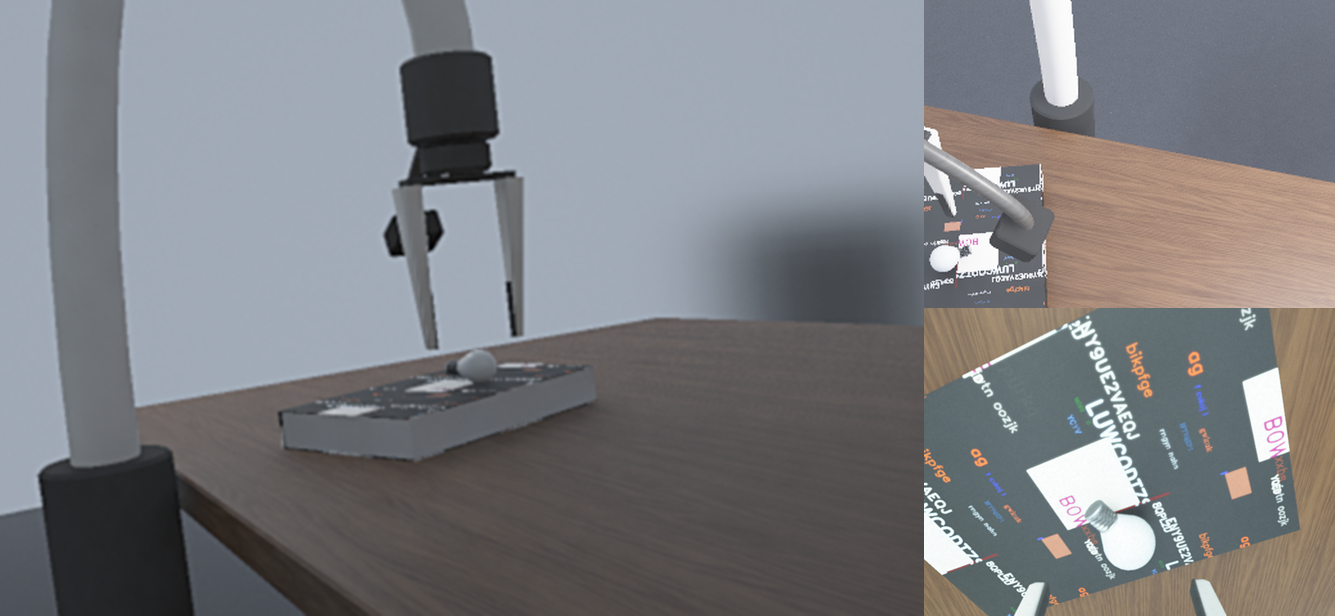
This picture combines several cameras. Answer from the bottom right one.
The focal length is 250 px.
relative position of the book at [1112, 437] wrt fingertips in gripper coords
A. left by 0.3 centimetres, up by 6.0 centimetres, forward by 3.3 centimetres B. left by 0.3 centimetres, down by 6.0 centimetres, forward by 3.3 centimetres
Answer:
A
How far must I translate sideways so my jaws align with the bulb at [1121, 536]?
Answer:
right by 0.1 centimetres
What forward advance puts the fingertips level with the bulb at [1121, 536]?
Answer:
1.2 centimetres
